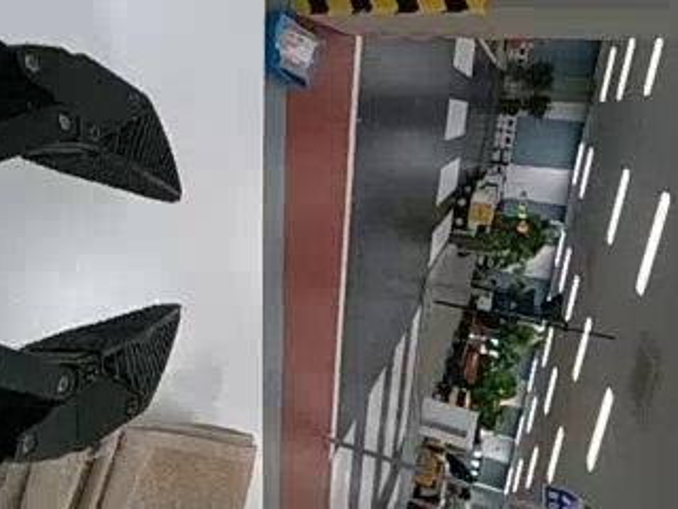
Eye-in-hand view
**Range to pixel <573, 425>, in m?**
Approximately 8.10 m.

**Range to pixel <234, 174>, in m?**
Approximately 0.37 m.

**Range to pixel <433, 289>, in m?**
Approximately 7.17 m.

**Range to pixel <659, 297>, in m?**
Approximately 5.03 m.

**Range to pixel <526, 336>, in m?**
Approximately 12.97 m.

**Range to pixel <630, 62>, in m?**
Approximately 8.51 m.

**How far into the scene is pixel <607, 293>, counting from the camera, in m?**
Approximately 7.46 m.

